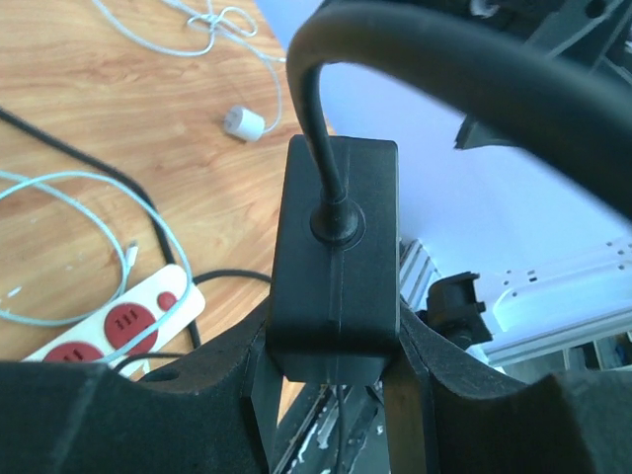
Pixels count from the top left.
Q: From where the camera is, is the spot at (x=215, y=51) the more distant one compared to the spot at (x=119, y=246)?
A: Yes
Q: how far away is the spot at (x=201, y=198) from the camera in this shot
A: About 0.444 m.
Q: Is the spot at (x=355, y=161) at a shallower depth than the spot at (x=90, y=176)?
A: Yes
Q: Length of the straight line joining the spot at (x=201, y=198) and the spot at (x=355, y=161)?
A: Roughly 0.353 m.
Q: what is distance between the spot at (x=330, y=412) and the spot at (x=215, y=51)
A: Best guess: 0.480 m.
Q: From the spot at (x=90, y=176), how far is the spot at (x=330, y=108)?
A: About 0.561 m apart.
Q: What's the distance from my viewpoint to the spot at (x=330, y=412)?
A: Its depth is about 0.448 m.
